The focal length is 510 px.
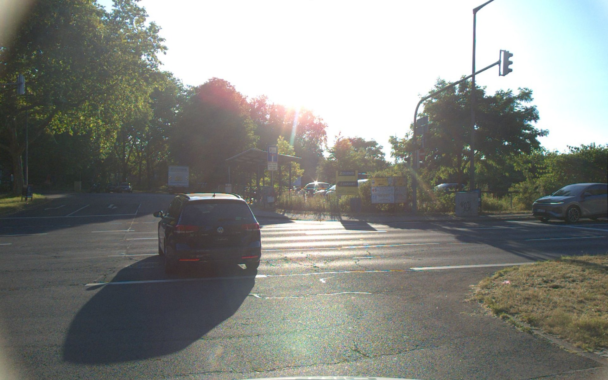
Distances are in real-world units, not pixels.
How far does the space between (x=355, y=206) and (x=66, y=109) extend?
20709 mm

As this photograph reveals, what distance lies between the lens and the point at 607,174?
29.8m

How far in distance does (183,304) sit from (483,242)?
34.1ft

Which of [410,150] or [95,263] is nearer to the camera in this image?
[95,263]

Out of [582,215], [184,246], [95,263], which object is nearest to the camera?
[184,246]

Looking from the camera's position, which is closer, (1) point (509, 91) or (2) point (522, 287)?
(2) point (522, 287)

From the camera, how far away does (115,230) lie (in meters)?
20.1

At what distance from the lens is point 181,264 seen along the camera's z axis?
8562 mm

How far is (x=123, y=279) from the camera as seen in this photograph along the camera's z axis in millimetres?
9379

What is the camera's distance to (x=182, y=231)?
28.4 feet

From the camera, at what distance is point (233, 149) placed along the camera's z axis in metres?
63.9

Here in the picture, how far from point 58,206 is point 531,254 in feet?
114

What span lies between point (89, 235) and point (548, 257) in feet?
49.5

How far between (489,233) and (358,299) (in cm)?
1190

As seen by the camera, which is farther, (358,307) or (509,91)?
(509,91)

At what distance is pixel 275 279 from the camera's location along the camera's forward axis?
931 centimetres

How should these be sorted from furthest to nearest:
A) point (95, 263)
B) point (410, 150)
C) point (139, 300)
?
point (410, 150) → point (95, 263) → point (139, 300)

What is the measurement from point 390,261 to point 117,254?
6.89 meters

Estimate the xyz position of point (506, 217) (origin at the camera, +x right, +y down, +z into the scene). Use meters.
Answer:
(9.68, 1.42, 25.03)

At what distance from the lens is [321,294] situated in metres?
7.94

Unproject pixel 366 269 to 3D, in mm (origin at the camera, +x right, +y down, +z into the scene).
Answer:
(1174, 1605, 10438)

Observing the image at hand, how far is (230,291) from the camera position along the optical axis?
829 cm

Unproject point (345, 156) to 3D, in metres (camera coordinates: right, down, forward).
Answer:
(5.55, -4.39, 78.42)
